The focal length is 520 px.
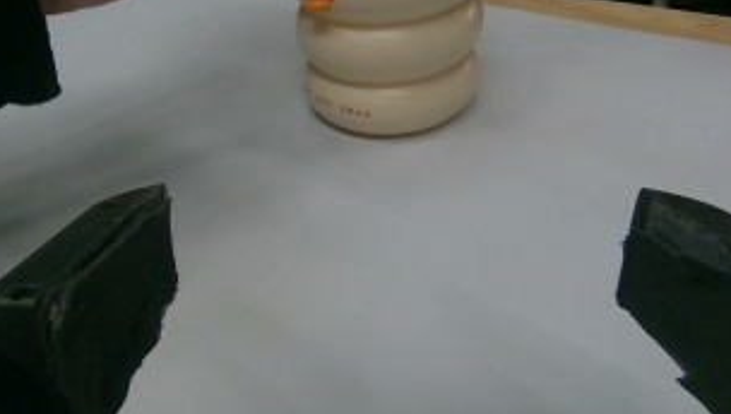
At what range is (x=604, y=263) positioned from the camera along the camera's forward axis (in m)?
0.214

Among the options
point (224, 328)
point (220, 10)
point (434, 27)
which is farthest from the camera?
point (220, 10)

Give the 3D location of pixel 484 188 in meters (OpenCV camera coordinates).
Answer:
(0.057, -0.009, 0.254)

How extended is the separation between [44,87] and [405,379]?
183mm

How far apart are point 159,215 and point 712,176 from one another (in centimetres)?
25.2

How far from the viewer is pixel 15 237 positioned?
9.98 inches

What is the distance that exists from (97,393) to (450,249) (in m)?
0.175

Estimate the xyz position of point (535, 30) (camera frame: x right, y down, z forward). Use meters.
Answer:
(0.122, -0.128, 0.378)

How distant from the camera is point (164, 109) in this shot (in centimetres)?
33.5

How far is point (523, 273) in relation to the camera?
214 millimetres

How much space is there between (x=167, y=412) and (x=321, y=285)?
2.89 inches

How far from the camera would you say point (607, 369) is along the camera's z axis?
181 millimetres

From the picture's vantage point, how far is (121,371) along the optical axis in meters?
0.072

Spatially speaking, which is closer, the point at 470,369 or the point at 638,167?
the point at 470,369

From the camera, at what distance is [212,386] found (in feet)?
0.614

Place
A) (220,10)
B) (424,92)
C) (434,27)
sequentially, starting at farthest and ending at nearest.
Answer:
(220,10)
(424,92)
(434,27)

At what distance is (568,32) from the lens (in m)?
0.372

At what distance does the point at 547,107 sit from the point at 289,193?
0.513ft

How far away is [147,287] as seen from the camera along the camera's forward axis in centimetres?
7.8

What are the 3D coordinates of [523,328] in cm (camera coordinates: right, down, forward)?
(5.7, 4.4, 19.5)

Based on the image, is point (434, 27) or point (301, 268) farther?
point (434, 27)

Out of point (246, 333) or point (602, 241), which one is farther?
point (602, 241)
